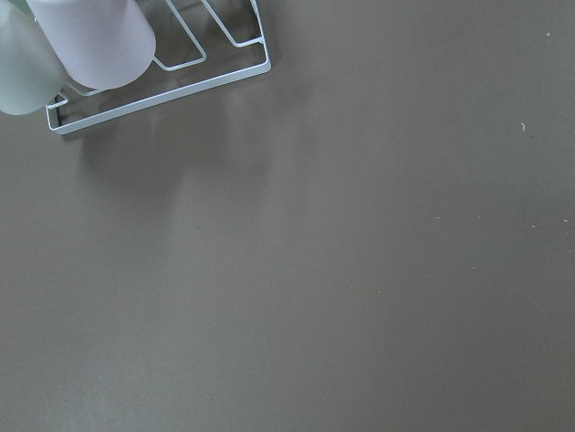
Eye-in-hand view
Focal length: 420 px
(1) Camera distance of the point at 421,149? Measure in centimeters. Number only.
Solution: 37.3
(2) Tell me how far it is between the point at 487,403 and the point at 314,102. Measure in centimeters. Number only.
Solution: 29.3
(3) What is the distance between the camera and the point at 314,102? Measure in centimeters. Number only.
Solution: 39.4
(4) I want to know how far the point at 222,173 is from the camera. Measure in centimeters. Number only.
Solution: 39.9
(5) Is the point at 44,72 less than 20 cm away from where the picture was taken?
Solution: no
